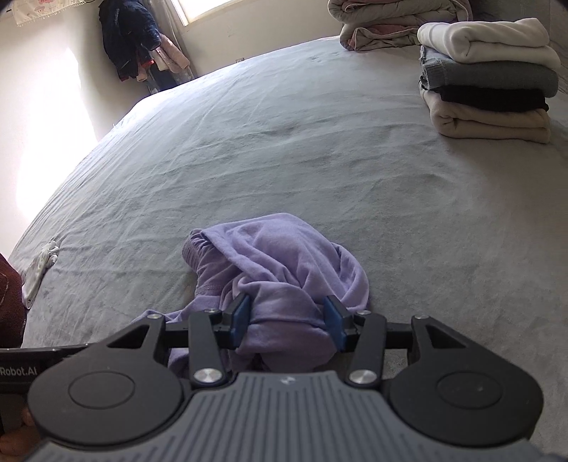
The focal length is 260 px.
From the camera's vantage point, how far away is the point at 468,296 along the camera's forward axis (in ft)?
0.533

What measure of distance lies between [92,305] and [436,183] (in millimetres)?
470

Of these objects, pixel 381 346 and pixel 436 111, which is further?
pixel 436 111

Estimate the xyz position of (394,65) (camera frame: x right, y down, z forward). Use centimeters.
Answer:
(27.6, -43.2, 52.5)

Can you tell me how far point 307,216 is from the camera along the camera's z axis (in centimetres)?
27.6

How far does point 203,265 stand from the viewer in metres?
0.195

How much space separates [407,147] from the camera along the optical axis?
11.73 inches

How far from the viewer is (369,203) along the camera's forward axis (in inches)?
10.18

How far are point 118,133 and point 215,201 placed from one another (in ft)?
4.000

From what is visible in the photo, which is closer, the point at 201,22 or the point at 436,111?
the point at 436,111

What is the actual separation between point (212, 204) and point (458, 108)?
35.6cm

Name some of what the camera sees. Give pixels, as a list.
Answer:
- bright window (198, 6)

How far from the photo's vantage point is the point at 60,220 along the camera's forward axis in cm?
62.2

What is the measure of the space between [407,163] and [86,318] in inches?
18.54

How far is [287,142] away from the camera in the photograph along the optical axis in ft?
1.300

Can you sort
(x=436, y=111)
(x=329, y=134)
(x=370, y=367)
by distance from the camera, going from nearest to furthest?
(x=370, y=367) < (x=436, y=111) < (x=329, y=134)

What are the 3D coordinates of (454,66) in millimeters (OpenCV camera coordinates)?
(201, -202, 216)

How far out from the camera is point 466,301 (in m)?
0.161
